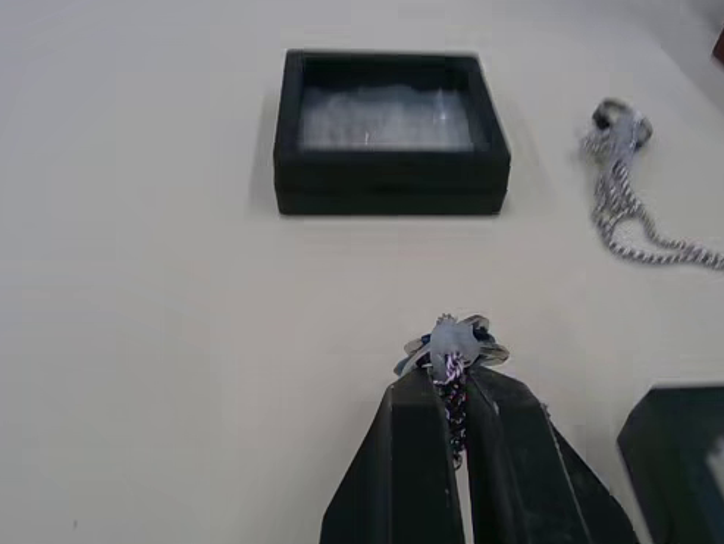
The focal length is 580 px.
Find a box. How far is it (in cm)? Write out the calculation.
Location: (384, 133)
Edges: (276, 132), (501, 132)
Apparent size = 501 - 276 = 225 px
Real size: about 6.9 cm
Depth = focal length * real size / apparent size = 580 * 6.9 / 225 = 17.8 cm
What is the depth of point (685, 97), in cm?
23.8
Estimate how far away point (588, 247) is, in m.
0.173
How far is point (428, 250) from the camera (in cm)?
17.1
